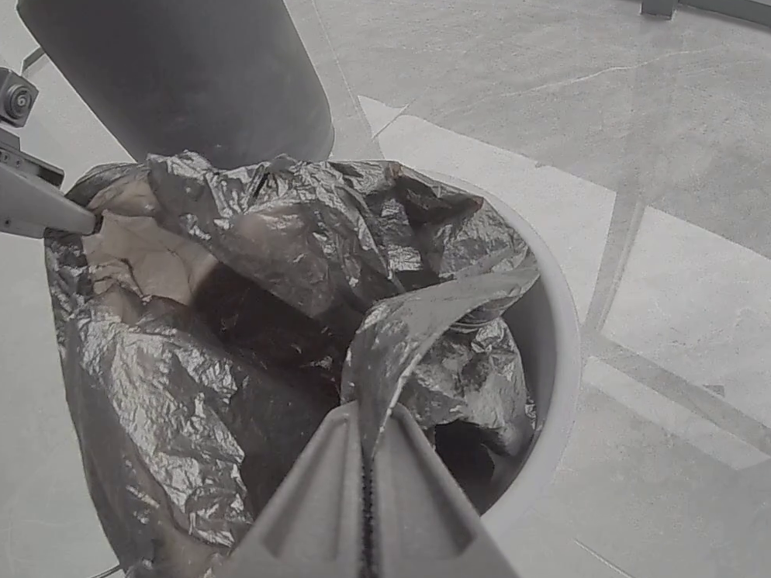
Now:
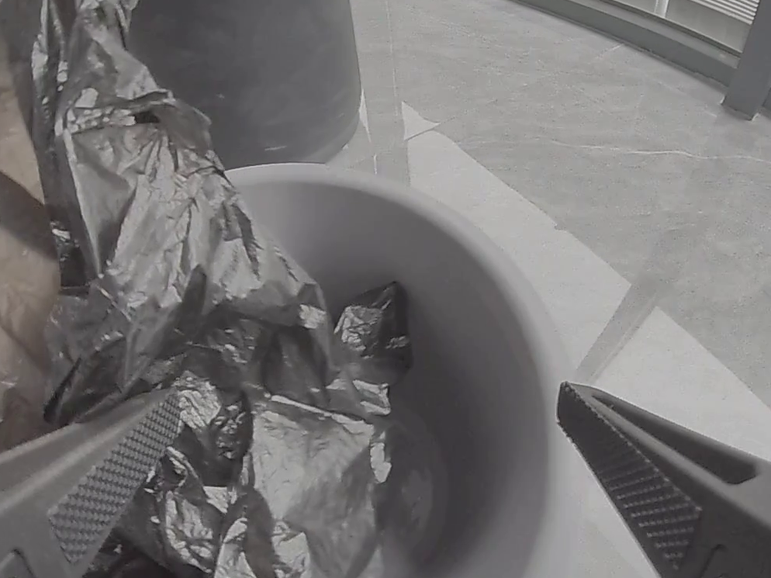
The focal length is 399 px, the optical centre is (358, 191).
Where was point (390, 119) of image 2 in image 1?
[356, 119]
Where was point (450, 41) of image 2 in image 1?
[388, 32]
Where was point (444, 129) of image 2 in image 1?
[410, 113]
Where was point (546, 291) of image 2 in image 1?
[536, 217]
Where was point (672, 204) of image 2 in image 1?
[618, 114]
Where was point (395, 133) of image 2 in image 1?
[370, 129]
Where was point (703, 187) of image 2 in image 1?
[641, 91]
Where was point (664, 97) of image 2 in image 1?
[588, 23]
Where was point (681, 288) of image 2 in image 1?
[644, 180]
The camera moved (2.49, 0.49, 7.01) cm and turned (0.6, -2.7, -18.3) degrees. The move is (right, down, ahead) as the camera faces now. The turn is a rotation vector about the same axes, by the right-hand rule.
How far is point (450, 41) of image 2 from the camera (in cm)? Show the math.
Match in image 1: (388, 32)
Lens distortion: small
Corrected for the turn = (388, 32) rotated by (-0.6, 2.7, 18.3) degrees = (455, 56)
Disparity in y = 56 - 41 = 15 px
Pixels from centre = 56 - 191 = -135 px
Depth = (focal length * move down - pixels from centre * move ahead) / disparity = (399 * 0.49 - (-135) * 7.01) / 15 = (195.51 - (-946.35)) / 15 = 1141.86 / 15 = 76.1 cm
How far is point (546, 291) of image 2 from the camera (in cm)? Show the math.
Match in image 1: (536, 217)
Lens distortion: too large to triangulate
Depth: about 33.1 cm
